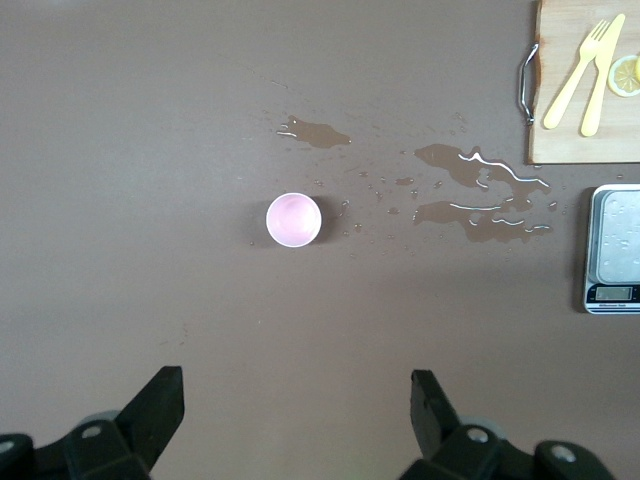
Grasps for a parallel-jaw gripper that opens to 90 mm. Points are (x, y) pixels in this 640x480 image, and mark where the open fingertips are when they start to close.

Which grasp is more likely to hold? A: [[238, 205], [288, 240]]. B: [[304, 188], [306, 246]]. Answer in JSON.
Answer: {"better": "B", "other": "finger_hits_object"}

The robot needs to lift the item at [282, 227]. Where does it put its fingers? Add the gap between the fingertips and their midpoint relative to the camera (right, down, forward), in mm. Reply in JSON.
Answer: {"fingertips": [[272, 198], [311, 244]], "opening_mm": 89, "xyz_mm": [-46, -33, 574]}

